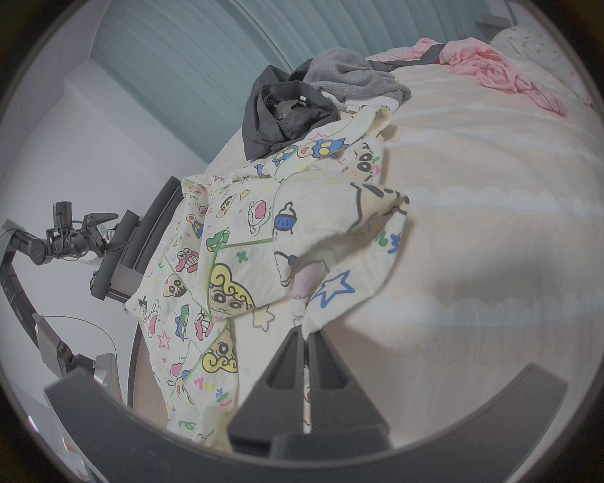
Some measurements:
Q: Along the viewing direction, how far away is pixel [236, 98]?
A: ~1.153 meters
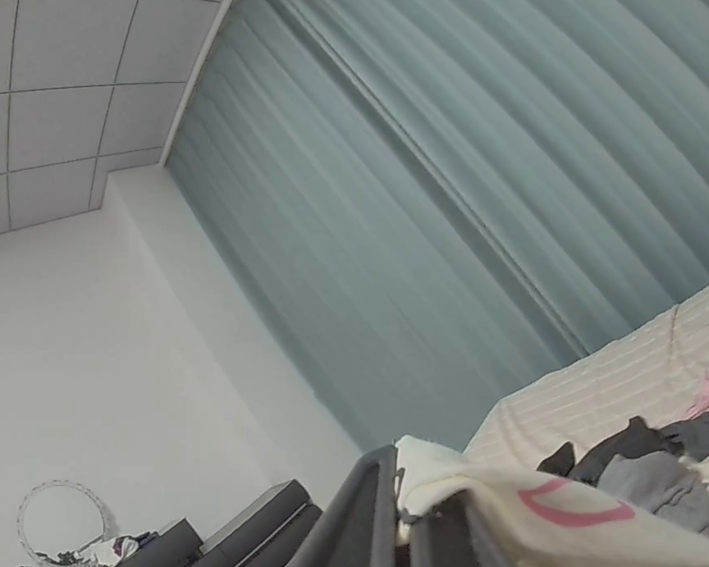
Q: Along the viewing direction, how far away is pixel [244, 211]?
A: ~2.621 meters
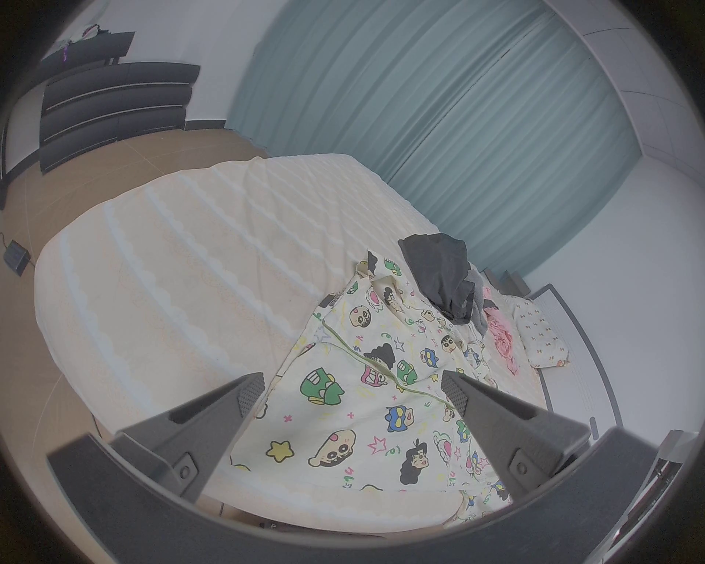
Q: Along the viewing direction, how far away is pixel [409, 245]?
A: ~0.562 meters
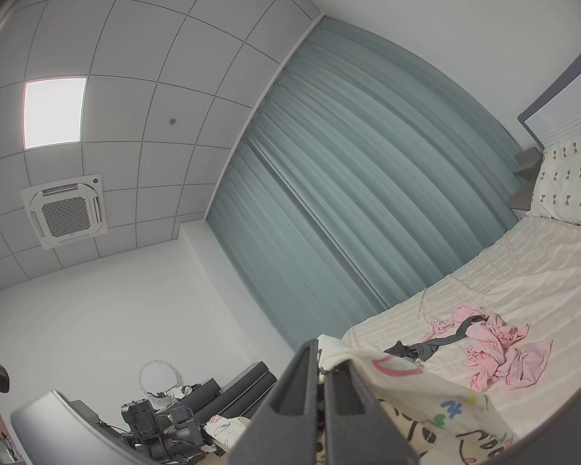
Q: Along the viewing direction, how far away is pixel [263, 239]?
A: ~2.405 meters
